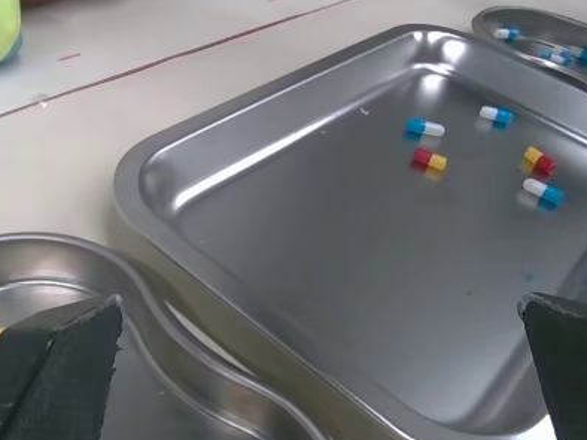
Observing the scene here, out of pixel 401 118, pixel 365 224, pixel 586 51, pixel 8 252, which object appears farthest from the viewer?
pixel 586 51

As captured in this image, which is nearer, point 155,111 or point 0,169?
point 0,169

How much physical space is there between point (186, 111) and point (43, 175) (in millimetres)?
92

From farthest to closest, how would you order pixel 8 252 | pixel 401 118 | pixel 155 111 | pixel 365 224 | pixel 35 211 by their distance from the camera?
pixel 401 118 → pixel 155 111 → pixel 365 224 → pixel 35 211 → pixel 8 252

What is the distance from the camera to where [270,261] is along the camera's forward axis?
0.257 metres

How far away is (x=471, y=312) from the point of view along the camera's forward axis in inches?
10.01

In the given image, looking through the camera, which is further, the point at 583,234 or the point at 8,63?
the point at 8,63

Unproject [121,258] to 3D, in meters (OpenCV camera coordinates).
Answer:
(-0.064, 0.015, 0.216)

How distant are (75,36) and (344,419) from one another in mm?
307

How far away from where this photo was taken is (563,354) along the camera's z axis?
87 millimetres

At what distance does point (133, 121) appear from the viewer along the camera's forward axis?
1.040 feet

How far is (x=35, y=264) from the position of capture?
219 millimetres

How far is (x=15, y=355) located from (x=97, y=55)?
1.082ft

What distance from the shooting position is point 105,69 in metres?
0.355

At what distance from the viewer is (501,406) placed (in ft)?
0.696

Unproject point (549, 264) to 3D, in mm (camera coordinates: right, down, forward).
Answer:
(124, 22, 286)

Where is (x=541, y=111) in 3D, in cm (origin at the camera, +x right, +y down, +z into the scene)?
(16.5, -7.1, 40.1)

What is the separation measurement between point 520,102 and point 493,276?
179 mm

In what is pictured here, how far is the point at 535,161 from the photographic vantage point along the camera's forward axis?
0.354 meters

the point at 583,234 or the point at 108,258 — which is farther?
the point at 583,234

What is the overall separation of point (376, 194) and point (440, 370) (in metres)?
0.110

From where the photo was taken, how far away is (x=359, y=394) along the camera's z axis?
7.49 inches

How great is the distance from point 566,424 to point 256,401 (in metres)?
0.117
